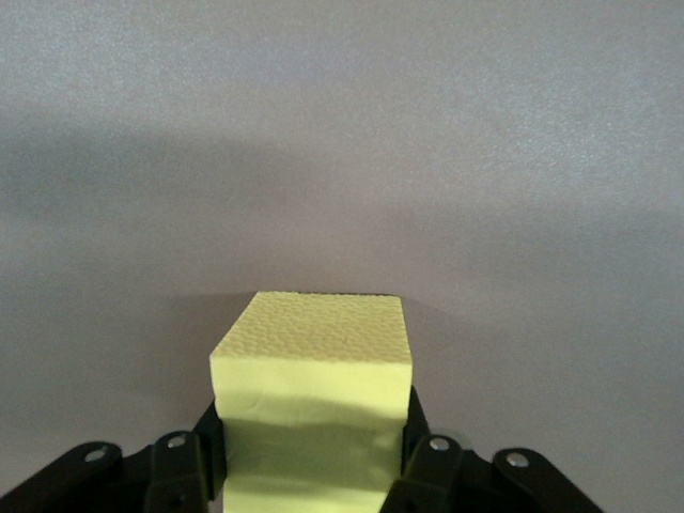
Which object has the greater depth, point column 179, row 216 or the yellow block at column 314, row 402?

Point column 179, row 216

Give an estimate of the distance between the yellow block at column 314, row 402 and point column 496, row 57. (Unit: cm)

13.7 cm

Guess how far point column 496, row 57 is from the lens. (Unit: cm)

15.1 cm

Which object, point column 373, row 461 or point column 146, row 224, has more distance to the camera?

Point column 146, row 224

please estimate depth for point column 77, row 337
(Unit: cm)

17.9 cm

Taking 40 cm as the threshold, is point column 471, row 393 beyond it from the camera?

No

